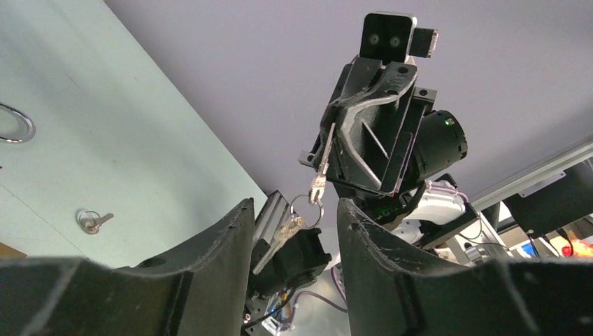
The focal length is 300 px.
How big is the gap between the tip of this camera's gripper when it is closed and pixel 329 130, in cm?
4.3

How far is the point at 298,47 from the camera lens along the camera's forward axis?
0.68m

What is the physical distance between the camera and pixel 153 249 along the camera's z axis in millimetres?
418

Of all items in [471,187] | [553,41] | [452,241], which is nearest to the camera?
[553,41]

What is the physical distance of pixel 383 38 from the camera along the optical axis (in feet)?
0.84

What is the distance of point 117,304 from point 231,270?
5.6 centimetres

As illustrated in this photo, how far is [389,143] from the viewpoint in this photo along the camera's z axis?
8.44 inches

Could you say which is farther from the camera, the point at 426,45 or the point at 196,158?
the point at 196,158

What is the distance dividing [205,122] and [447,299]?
29.78 inches

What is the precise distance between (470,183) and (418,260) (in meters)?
0.78

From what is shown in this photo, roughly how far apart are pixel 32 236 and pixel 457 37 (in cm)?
76.9

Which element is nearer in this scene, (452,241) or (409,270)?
(409,270)

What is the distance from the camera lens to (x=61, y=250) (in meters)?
0.33

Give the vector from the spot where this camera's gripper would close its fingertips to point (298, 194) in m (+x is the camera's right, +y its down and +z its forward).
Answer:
(0.002, 0.051, 0.664)

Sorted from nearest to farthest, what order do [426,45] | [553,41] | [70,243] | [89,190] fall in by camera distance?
[426,45]
[70,243]
[89,190]
[553,41]

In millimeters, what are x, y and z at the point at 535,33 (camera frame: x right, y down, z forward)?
(479, -274, 604)

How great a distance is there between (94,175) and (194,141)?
252 millimetres

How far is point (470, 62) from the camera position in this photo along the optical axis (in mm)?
640

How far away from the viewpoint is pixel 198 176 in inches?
23.14

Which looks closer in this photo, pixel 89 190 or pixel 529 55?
pixel 89 190

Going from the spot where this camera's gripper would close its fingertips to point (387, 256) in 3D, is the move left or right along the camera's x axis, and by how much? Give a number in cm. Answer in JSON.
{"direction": "right", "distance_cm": 2.4}

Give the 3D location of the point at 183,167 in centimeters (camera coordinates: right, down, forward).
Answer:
(-21.7, -0.1, 56.5)

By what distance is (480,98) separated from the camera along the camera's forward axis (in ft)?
2.18

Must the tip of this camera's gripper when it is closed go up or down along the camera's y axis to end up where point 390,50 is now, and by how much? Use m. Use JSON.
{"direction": "up", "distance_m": 0.121}

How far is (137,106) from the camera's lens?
553 mm

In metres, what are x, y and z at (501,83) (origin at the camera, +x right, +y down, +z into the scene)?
(0.441, -0.184, 0.647)
